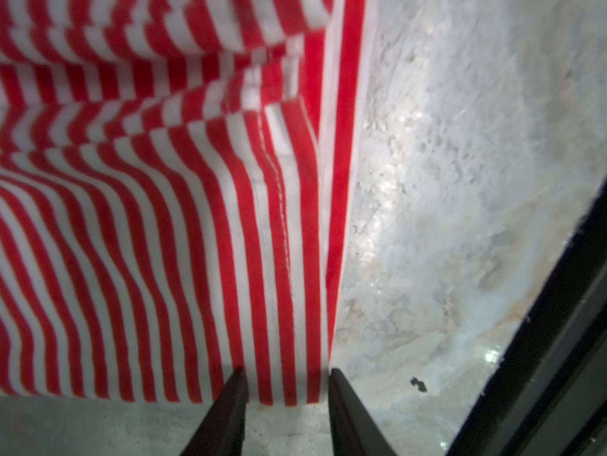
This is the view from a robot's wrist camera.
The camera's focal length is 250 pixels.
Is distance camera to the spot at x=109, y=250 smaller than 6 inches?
Yes.
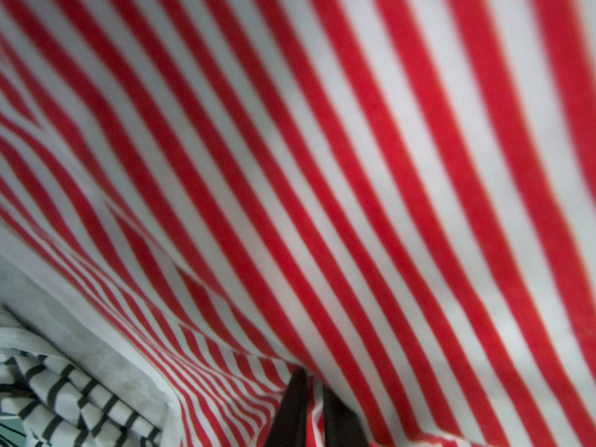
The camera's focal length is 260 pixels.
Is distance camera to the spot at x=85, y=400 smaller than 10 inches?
Yes.
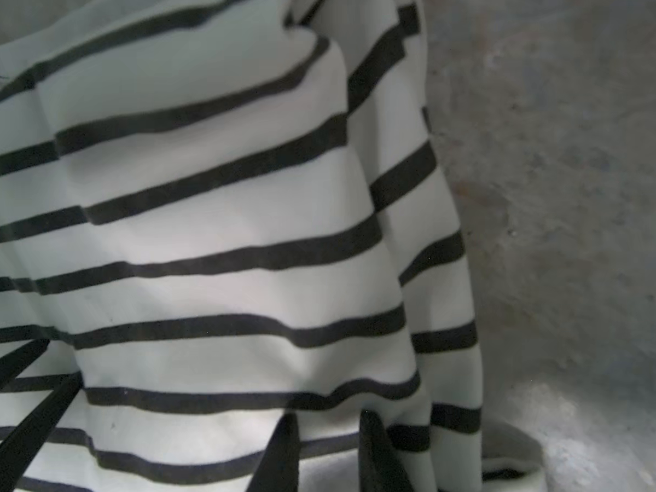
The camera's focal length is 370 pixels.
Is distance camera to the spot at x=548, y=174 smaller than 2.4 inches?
No.
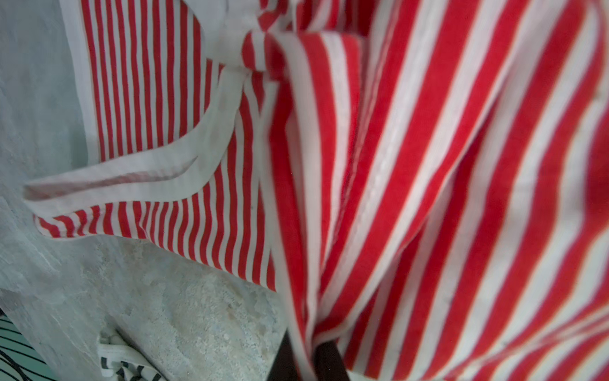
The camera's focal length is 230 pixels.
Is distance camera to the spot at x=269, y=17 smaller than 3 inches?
No.
